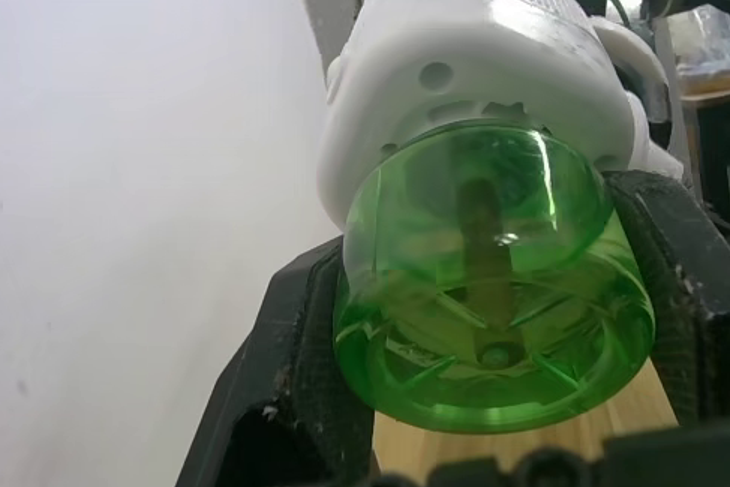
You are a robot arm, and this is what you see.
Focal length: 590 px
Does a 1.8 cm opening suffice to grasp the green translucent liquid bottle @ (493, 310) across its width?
no
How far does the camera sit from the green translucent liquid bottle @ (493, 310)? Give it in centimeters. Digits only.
7.8
